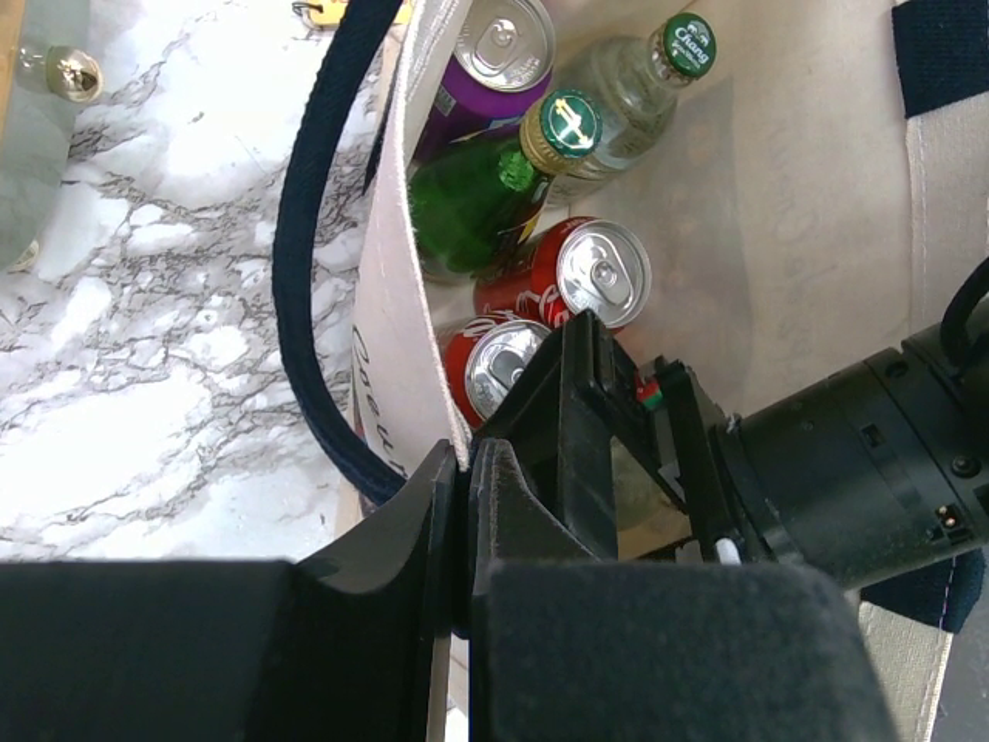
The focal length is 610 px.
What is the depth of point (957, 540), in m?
0.15
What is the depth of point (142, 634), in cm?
3.1
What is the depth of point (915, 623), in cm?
20.2
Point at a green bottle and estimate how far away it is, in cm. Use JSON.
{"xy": [479, 197], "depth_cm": 26.5}
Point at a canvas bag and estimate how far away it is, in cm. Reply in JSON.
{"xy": [812, 224], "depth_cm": 26.4}
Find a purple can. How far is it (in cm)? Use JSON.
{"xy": [496, 76], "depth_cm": 28.4}
